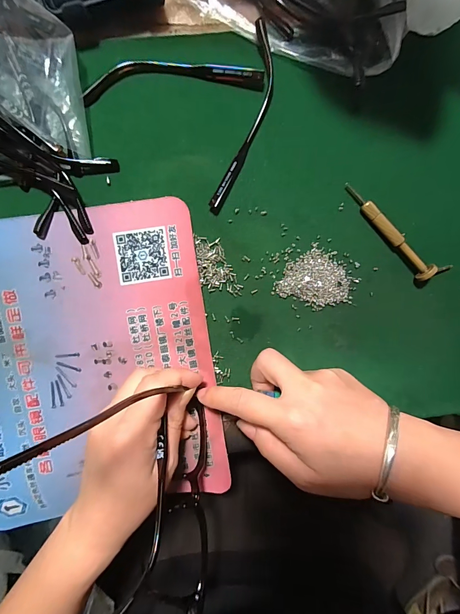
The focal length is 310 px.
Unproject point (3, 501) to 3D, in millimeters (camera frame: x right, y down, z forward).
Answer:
(-176, 151, 244)

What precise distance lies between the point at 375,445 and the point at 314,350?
0.09m

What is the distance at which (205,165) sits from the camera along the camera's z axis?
23.5 centimetres

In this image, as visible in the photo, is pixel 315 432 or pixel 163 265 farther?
pixel 163 265

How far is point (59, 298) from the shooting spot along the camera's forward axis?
9.29 inches

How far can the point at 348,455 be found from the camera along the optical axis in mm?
178

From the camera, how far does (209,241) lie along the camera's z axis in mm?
240

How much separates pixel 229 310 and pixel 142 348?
0.241 feet

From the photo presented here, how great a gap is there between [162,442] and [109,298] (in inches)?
4.35

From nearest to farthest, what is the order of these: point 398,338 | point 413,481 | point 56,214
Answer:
point 413,481 < point 56,214 < point 398,338

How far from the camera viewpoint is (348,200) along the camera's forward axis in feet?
0.80

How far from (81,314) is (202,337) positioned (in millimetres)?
93

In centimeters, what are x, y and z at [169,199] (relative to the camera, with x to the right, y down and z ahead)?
(-4.5, -8.0, 23.4)

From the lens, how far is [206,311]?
244 mm

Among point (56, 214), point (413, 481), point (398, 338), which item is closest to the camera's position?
point (413, 481)

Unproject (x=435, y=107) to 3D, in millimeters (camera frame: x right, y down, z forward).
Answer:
(155, -150, 237)

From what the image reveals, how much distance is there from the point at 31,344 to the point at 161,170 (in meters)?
0.16

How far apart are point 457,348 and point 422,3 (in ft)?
0.78

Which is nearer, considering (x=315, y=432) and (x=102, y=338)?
(x=315, y=432)

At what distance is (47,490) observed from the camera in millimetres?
251

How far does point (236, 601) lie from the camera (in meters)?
0.28

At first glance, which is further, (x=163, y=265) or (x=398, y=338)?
(x=398, y=338)

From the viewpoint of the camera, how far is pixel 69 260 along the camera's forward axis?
0.23 m
